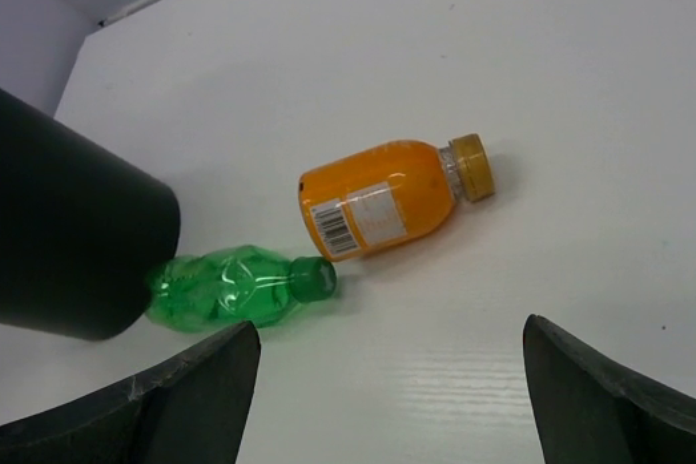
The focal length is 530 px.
Q: Can you tell me whether the green bottle at pixel (226,286) is more than 530 mm from the gripper's fingertips in a straight line?
a: Yes
b: No
A: b
Q: Is the orange bottle at pixel (374,200) to the left or right of the gripper in the image?
a: right
b: left
A: b
Q: Along the gripper's pointing axis, does a displacement of 100 mm leave the fingertips short of the plane level with the orange bottle at pixel (374,200)?
a: No
b: Yes
A: b
Q: In the image, should the orange bottle at pixel (374,200) move up or down to reach the green bottle at pixel (226,286)?
a: down
b: up
A: a
